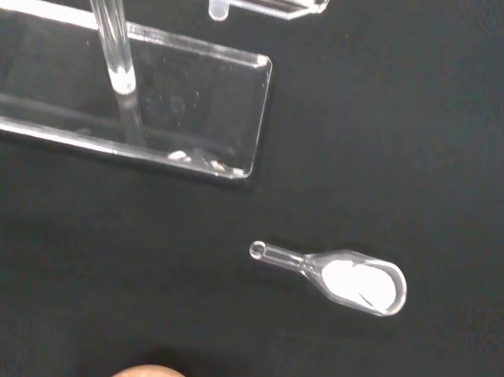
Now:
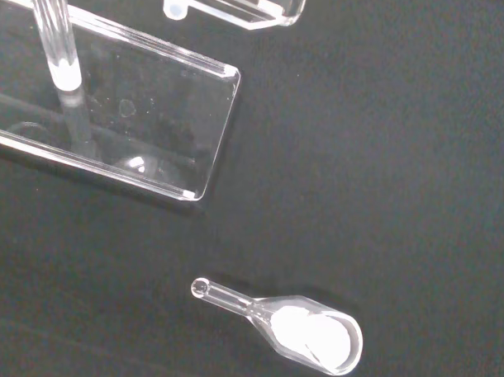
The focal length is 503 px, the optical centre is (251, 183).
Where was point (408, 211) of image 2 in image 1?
[437, 168]
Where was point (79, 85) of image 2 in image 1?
[134, 88]
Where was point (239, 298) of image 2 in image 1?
[292, 256]
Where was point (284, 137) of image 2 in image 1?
[317, 114]
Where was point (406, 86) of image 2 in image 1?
[424, 55]
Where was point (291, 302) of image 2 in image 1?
[338, 256]
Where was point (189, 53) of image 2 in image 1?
[225, 49]
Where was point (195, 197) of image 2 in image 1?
[244, 174]
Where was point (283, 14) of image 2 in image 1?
[315, 3]
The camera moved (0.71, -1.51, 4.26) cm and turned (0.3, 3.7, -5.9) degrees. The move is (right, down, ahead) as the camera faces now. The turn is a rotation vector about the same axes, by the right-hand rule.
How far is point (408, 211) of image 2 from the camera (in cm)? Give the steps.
Same point in image 1: (437, 168)
Lens distortion: small
Corrected for the turn = (437, 168) rotated by (-0.3, -3.7, 5.9) degrees = (401, 188)
Parallax in y = 188 - 211 = -23 px
Pixels from centre = 188 - 183 = 5 px
Depth = (focal length · move down - pixels from centre · move ahead) / parallax = (503 · (-1.51) - 5 · 4.26) / (-23) = (-759.53 - 21.3) / (-23) = -780.83 / (-23) = 33.9 cm
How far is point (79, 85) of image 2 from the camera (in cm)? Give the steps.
Same point in image 1: (134, 88)
Lens distortion: small
Corrected for the turn = (134, 88) rotated by (-0.3, -3.7, 5.9) degrees = (110, 76)
Parallax in x = 110 - 79 = 31 px
Pixels from centre = 110 - 251 = -141 px
Depth = (focal length · move right - pixels from centre · move ahead) / parallax = (503 · 0.71 - (-141) · 4.26) / 31 = (357.13 - (-600.66)) / 31 = 957.79 / 31 = 30.9 cm
